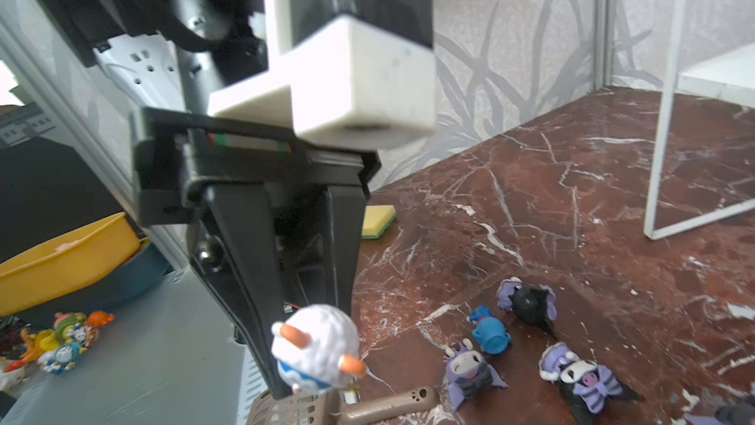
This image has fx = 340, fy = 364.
Prompt: Which side edge of the image is the smooth blue toy near x=489, y=334 not nearer to than the white-headed toy near x=315, y=354, left or right?
Response: left

Prompt: With image x growing to the right, if the target is the white-headed toy near x=315, y=354 and the gripper is at the smooth blue toy near x=489, y=334, is the error (target x minus gripper x) positive or negative?
Response: negative

